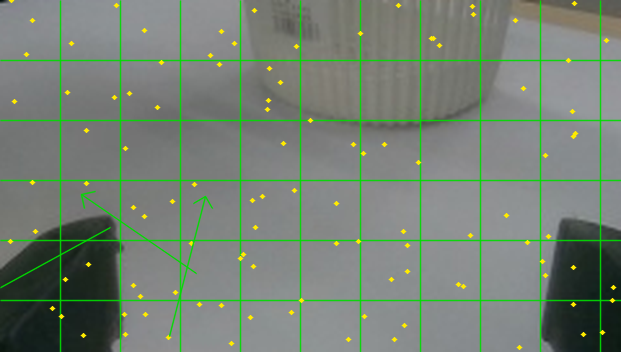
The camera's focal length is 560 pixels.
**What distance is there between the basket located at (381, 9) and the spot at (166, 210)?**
137 mm.

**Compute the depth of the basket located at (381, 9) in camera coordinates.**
269 mm.

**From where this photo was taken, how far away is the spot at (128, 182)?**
278 mm.

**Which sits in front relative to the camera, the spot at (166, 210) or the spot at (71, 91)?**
The spot at (166, 210).

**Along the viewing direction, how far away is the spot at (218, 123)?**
323 mm.

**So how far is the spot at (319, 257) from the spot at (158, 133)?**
139 mm.

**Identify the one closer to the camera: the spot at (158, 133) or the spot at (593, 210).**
The spot at (593, 210).

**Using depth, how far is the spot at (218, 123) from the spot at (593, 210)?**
195 mm.

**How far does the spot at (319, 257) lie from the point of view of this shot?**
228 mm.

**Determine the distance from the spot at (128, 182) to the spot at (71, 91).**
125 mm.

